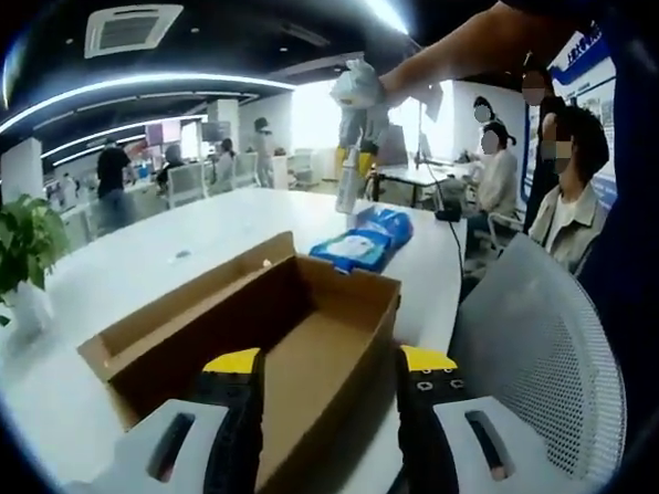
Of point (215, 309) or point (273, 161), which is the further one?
point (273, 161)

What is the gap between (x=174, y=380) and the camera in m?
0.17

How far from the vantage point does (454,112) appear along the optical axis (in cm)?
342.8

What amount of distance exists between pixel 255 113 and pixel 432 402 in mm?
6986

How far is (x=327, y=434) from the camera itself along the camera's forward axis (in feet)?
0.48

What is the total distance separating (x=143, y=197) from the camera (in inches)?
86.75

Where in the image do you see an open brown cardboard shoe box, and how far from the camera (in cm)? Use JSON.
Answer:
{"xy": [301, 327], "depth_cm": 31.0}

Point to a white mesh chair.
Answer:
[544,349]

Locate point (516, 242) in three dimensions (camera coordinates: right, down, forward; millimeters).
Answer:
(274, -7, 261)

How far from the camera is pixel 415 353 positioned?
0.10 m

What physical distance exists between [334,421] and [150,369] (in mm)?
176

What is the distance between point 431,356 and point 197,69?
517.6 centimetres

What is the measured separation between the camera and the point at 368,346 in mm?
181

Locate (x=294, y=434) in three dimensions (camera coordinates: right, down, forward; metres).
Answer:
(-0.034, 0.180, 0.168)

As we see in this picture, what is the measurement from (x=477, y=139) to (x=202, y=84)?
5867 mm

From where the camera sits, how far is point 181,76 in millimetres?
2833

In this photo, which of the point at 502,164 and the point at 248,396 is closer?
the point at 248,396

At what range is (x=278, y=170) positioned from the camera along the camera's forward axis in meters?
4.19

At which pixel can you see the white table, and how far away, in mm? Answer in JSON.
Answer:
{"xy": [168, 250], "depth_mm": 541}

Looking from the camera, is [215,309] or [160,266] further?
[160,266]
